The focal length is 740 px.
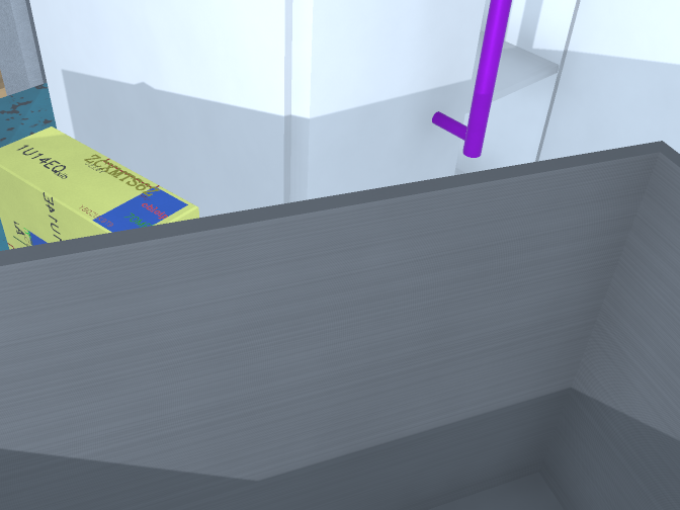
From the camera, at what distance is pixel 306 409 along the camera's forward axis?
30.9cm

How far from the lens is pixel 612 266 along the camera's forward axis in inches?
12.83

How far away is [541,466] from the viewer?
0.422m

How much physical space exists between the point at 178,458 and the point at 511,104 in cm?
41.4

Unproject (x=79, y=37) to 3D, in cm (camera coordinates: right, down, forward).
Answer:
(-17.9, -15.0, 52.1)

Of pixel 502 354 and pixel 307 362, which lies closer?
pixel 307 362

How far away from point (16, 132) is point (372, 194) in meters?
0.536

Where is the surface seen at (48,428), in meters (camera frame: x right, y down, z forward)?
(-0.101, 0.060, 0.263)

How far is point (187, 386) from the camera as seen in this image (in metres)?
0.275

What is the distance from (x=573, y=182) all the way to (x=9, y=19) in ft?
6.217

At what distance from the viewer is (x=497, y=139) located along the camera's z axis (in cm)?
62.2

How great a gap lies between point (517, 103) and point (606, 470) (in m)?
0.324

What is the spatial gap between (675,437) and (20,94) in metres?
0.669

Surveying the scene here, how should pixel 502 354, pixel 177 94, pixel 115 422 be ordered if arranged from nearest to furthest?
pixel 115 422 < pixel 502 354 < pixel 177 94

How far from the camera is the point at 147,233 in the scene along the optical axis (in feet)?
0.760

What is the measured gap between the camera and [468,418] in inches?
14.21

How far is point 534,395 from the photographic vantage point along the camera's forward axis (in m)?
0.371

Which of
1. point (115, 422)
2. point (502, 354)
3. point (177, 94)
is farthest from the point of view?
point (177, 94)

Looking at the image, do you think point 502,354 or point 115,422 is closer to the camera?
point 115,422

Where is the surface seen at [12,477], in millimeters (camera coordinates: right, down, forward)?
(-117, 80, 272)

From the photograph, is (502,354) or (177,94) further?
(177,94)

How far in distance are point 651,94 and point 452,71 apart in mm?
154

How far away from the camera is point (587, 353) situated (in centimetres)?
36.0
